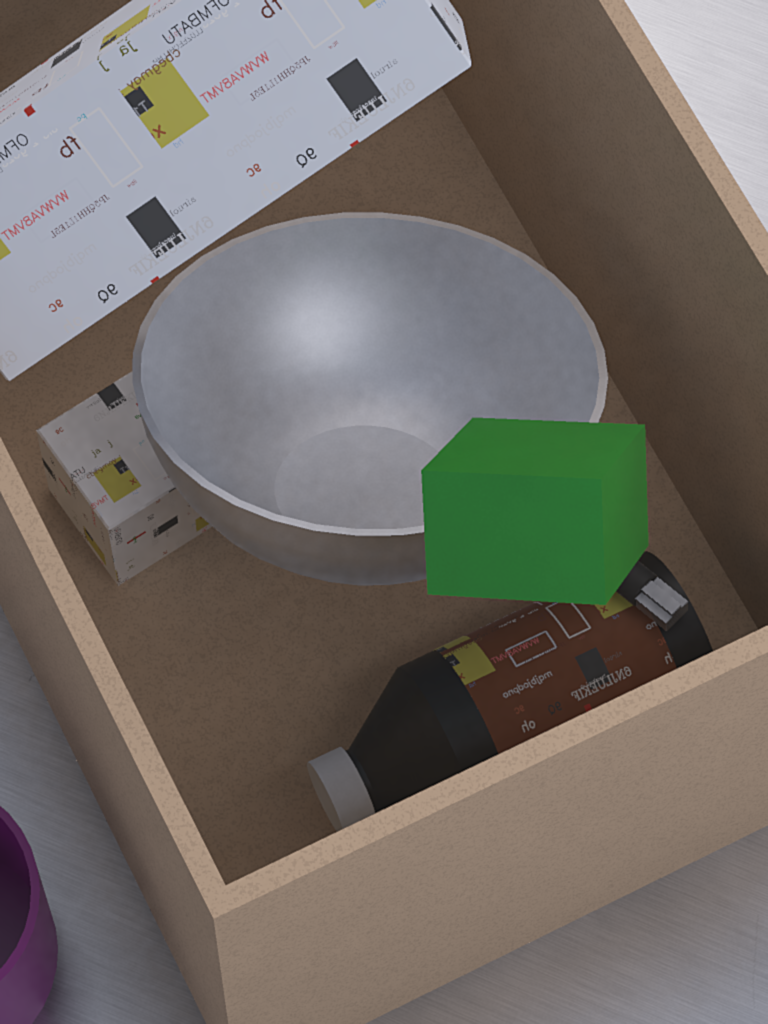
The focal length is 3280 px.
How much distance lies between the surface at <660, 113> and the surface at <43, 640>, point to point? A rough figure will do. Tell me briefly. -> That's roughly 275 mm.
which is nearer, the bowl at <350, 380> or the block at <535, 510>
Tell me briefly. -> The block, it seems.
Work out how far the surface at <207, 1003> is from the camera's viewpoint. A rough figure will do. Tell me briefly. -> Looks like 1139 mm.
